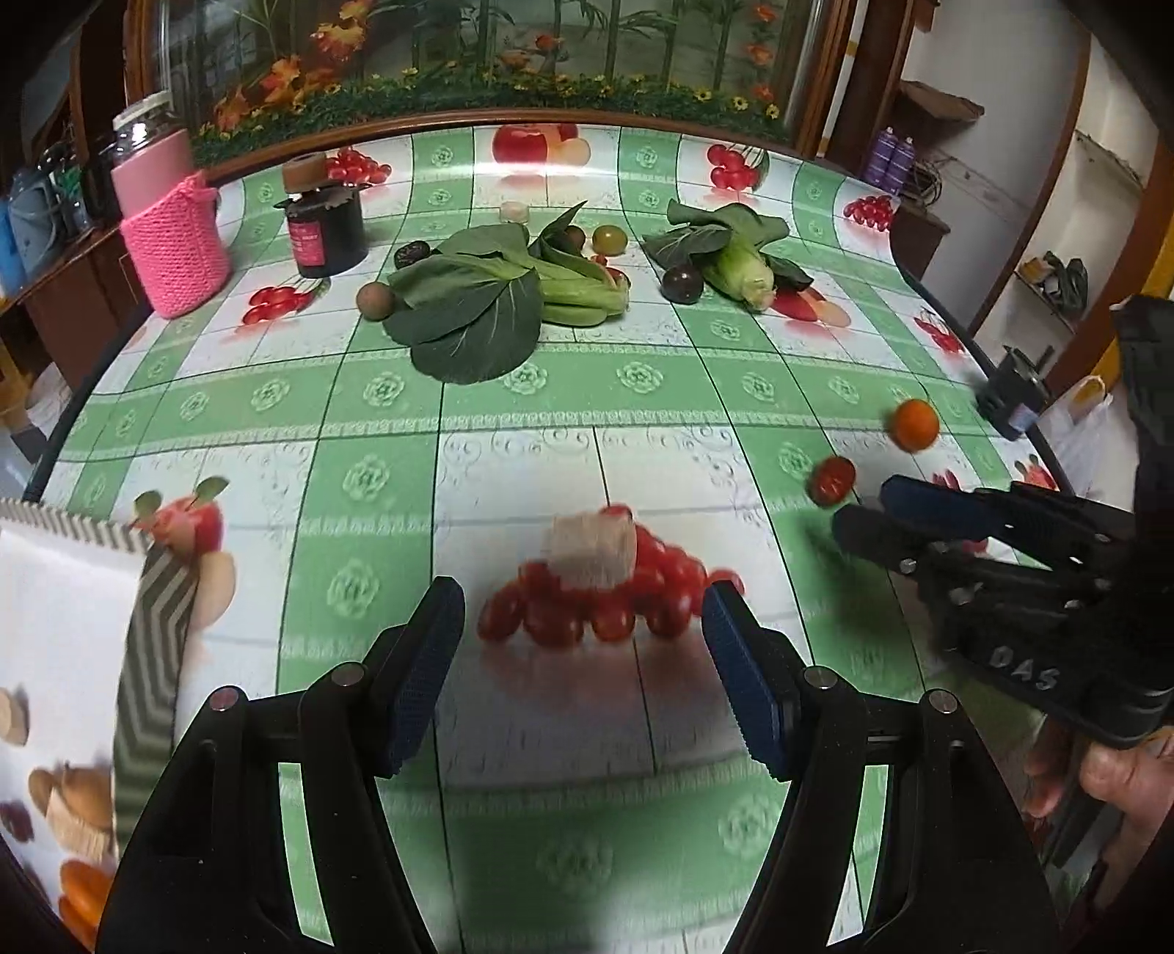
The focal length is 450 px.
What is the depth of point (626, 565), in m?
0.14
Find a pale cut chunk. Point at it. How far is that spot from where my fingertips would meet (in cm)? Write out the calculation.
Where the fingertips would meet: at (580, 597), depth: about 13.1 cm
Pale cut chunk: at (589, 551), depth: about 13.6 cm
Ahead = object depth - fingertip depth = 13.6 - 13.1 = 0.5 cm
Right of the fingertips: about 0.3 cm
Down from the fingertips: about -1.3 cm
Distance = sqrt(ahead^2 + right^2 + down^2) = sqrt(0.5^2 + 0.3^2 + (-1.3)^2) = 1.4 cm
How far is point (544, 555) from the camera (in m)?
0.16
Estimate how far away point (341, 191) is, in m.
0.24
